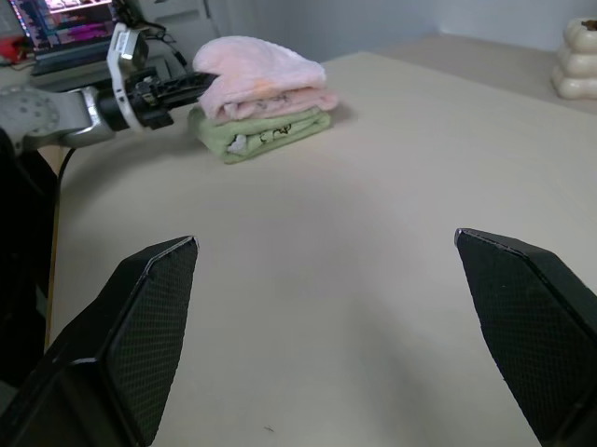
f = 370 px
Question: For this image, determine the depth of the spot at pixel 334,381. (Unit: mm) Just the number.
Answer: 205

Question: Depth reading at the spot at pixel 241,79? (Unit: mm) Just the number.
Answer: 411

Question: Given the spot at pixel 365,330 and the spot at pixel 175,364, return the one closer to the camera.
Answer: spot at pixel 175,364

